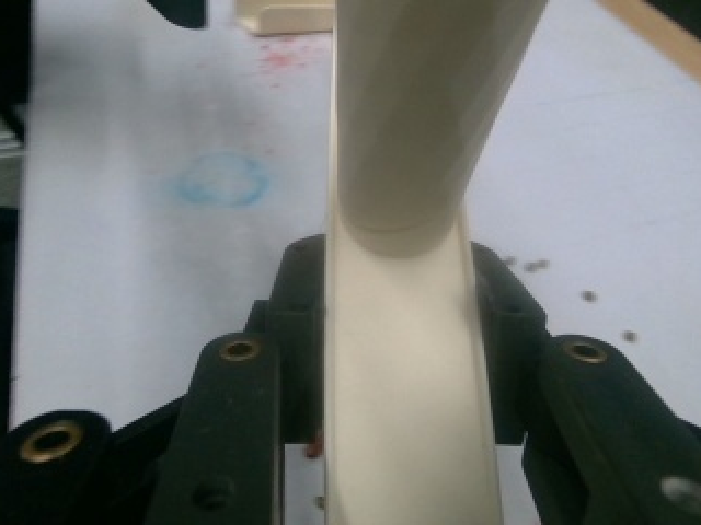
Q1. Which lies at a shorter distance from the camera: pixel (42, 226) or pixel (9, 228)?
A1. Pixel (42, 226)

Q2. What is the depth separation between pixel (601, 202) and pixel (601, 114), the farther of the two? Use cm.
A2. 5.6 centimeters

Q3. Pixel (601, 114) to pixel (130, 261), how far? Use cm.
A3. 33.4 centimeters

